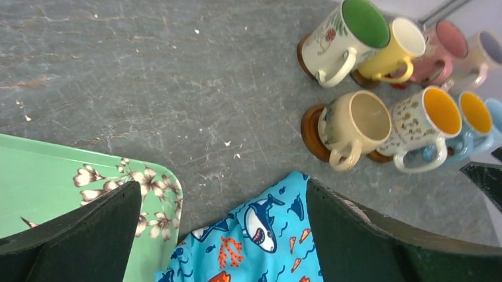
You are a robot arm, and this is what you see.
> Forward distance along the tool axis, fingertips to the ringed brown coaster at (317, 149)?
22.9 cm.
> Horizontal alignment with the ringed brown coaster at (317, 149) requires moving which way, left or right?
Right.
